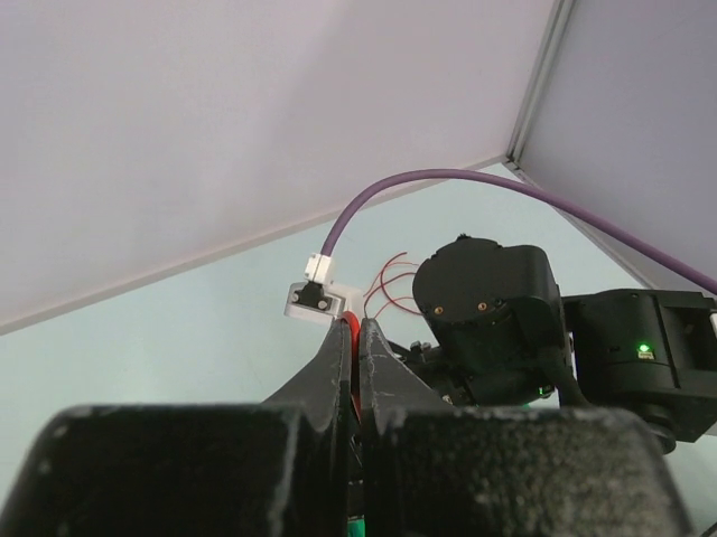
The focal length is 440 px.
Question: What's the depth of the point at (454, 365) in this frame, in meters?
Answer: roughly 0.25 meters

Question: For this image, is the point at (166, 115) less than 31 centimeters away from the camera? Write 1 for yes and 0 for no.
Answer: 0

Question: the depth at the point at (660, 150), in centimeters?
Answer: roughly 74 centimeters

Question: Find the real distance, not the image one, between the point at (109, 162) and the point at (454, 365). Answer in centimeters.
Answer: roughly 58 centimeters

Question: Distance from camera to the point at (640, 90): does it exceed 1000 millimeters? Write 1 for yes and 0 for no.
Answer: 0

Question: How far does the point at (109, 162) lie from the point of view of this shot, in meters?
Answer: roughly 0.61 meters

